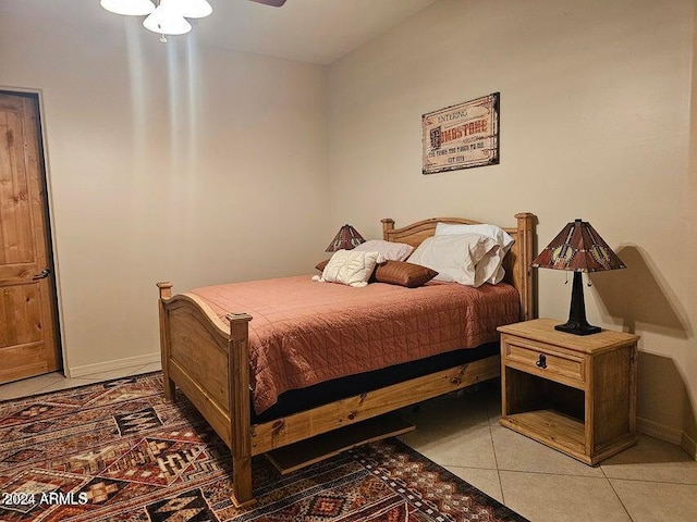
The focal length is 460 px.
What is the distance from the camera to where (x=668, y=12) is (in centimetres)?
229

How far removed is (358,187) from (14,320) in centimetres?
315

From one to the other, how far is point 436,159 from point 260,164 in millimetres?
1805

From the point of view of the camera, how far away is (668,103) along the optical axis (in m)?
2.32

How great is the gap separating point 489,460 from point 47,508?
203 centimetres

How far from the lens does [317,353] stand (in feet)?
7.15

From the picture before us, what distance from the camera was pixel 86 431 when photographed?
274 cm

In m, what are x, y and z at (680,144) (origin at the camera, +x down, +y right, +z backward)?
(-0.58, 1.64, -2.28)

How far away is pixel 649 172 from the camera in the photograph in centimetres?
240

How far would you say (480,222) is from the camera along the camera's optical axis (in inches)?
132

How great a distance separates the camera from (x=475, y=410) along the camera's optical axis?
2914 mm

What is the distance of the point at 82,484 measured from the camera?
7.13 feet

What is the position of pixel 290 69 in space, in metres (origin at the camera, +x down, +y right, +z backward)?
(-1.95, -0.59, -4.69)

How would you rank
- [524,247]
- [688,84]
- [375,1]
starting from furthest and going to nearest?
[375,1] → [524,247] → [688,84]

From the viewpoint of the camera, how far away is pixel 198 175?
4.24 meters

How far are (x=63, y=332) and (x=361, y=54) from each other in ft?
11.7

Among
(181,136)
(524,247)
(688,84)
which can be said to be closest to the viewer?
(688,84)

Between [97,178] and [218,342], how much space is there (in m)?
2.43

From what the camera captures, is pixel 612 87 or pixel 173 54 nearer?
pixel 612 87

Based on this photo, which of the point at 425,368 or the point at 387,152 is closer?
the point at 425,368

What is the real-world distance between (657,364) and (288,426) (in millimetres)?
1954

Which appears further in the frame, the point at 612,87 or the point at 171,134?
the point at 171,134

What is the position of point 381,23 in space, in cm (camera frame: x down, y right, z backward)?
(-200, 28, -389)
